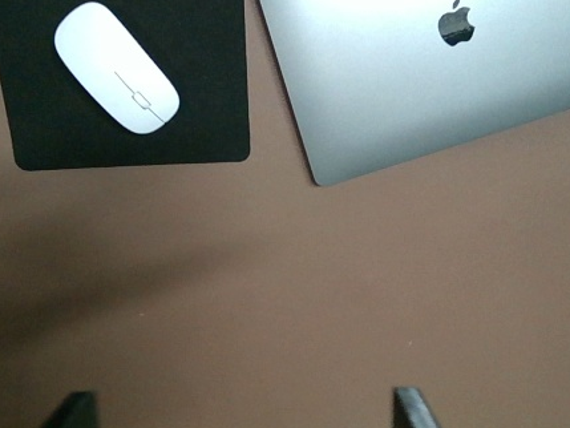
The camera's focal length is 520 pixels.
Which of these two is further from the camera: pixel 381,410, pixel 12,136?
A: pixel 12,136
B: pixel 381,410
B

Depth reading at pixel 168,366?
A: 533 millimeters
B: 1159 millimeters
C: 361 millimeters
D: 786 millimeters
A

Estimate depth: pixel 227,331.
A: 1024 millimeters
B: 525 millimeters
B

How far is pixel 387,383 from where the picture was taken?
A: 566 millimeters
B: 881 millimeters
A

